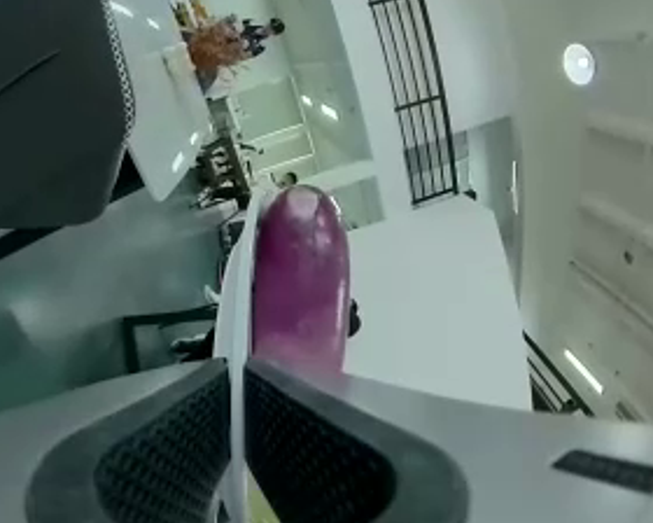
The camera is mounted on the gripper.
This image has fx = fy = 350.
What distance is the eggplant at pixel (302, 281) from the camera at (cm)?
15 centimetres
Can you see whether point (274, 241) or point (432, 127) is farther from the camera?
Point (432, 127)
Next: point (353, 40) or point (558, 213), which is closer to the camera?
Point (353, 40)
